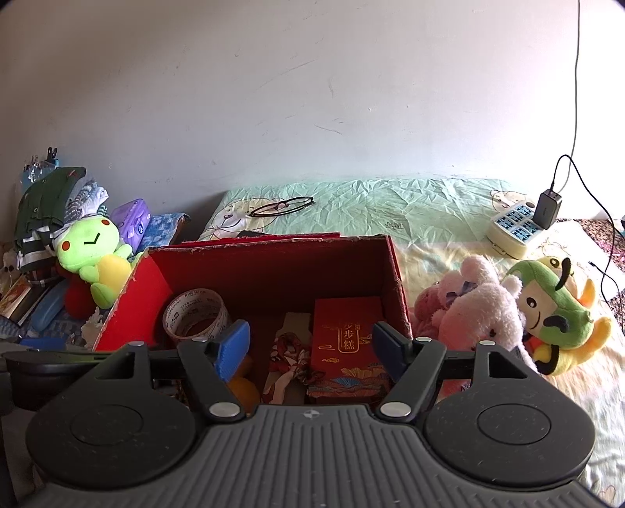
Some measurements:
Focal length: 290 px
measured depth of the surface at (250, 19) (cm)	44
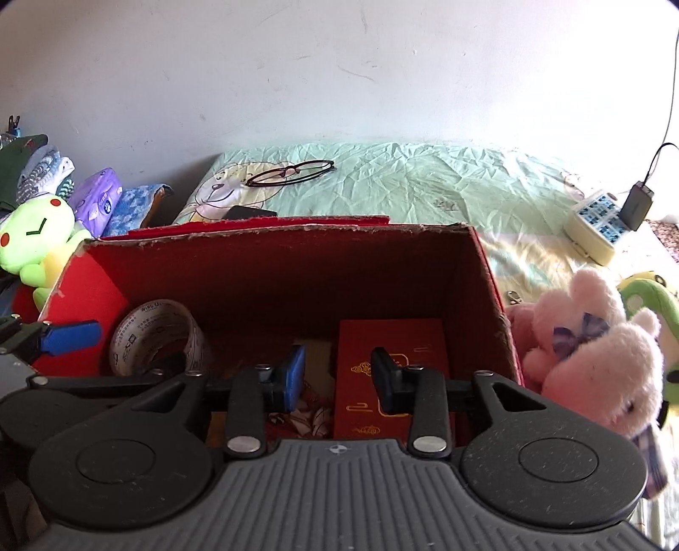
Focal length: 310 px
measured depth of the surface at (593, 390) (cm)	11
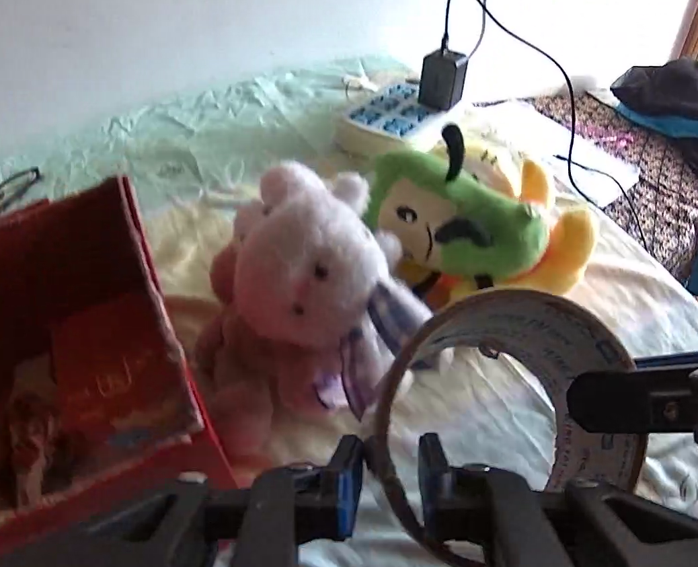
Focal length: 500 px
measured depth of the surface at (329, 9) (cm)	65
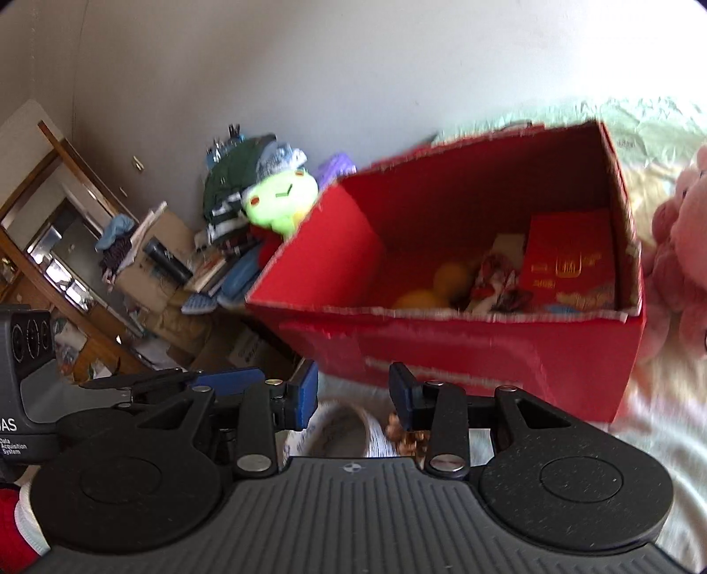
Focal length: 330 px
measured depth of the surface at (515, 252) (cm)	27
